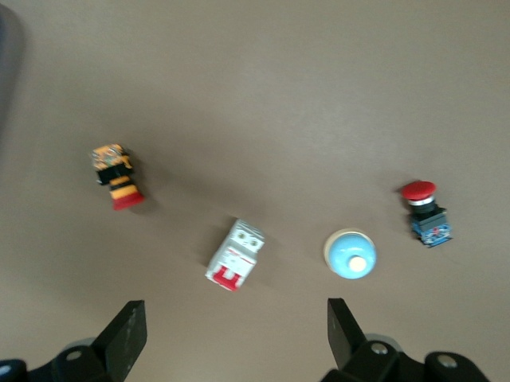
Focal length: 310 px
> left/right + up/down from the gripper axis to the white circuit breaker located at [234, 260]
left: 13 millimeters / down: 39 millimeters
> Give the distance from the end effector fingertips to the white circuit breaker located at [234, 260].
187 millimeters
